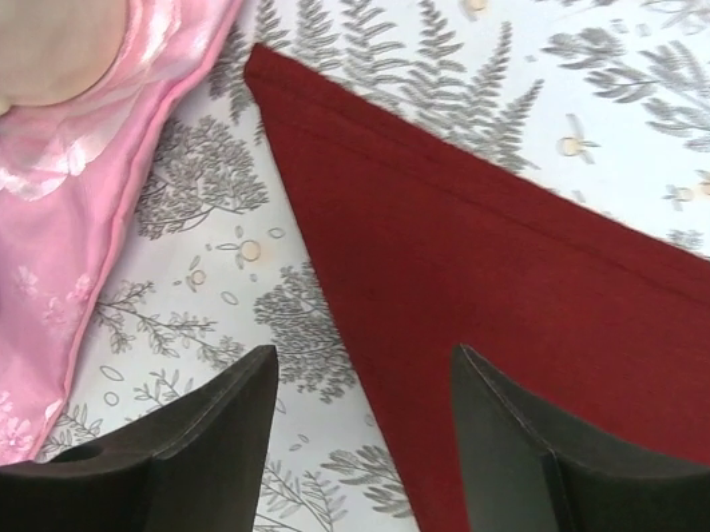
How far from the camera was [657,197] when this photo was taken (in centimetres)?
22.0

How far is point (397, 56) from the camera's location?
0.747ft

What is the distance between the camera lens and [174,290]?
0.232 metres

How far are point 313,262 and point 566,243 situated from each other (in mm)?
108

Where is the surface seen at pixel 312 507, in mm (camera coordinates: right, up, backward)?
(-19, -106, -226)

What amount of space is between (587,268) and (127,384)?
0.677ft

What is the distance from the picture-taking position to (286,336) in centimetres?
22.8

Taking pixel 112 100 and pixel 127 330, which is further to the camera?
pixel 127 330

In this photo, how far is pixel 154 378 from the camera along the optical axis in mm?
231

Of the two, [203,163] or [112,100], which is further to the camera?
[203,163]

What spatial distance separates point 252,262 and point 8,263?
0.099 m

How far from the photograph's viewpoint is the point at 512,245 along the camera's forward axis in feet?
0.728

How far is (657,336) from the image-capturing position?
0.217 meters

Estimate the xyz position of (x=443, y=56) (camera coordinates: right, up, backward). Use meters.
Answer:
(0.038, 0.089, -0.227)

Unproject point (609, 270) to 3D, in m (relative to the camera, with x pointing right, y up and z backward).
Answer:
(0.108, -0.002, -0.219)

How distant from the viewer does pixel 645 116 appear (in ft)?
0.725

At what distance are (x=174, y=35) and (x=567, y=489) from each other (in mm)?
213

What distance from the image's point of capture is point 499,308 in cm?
22.1

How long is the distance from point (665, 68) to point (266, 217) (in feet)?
0.593

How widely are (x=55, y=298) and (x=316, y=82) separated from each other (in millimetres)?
139
